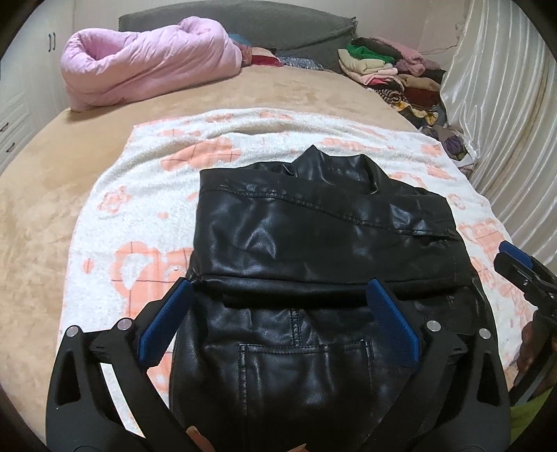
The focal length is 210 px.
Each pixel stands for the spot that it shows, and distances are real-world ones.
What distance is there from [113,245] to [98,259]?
31 millimetres

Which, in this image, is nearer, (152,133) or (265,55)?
(152,133)

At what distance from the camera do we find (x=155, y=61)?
0.51 meters

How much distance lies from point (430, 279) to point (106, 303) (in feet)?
1.31

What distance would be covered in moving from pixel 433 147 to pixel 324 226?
69.8cm

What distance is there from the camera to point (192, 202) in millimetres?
293

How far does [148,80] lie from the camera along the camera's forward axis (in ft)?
1.85

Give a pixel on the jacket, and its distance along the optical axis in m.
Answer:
(323,243), 0.234 m

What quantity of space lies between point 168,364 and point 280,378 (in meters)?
0.11

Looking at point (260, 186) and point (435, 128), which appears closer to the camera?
point (260, 186)

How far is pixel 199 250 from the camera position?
0.21 m

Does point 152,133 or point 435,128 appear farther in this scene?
point 435,128

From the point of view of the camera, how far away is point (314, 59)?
1.46 meters

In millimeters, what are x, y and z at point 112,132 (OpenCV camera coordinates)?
(-463, -251, 428)

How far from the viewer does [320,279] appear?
0.20m

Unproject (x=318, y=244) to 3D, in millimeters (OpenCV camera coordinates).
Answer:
(44, 24, 231)

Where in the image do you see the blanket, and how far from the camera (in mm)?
(146, 194), 288 mm

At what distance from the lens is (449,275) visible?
0.23 m

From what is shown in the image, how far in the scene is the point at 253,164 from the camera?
1.068ft
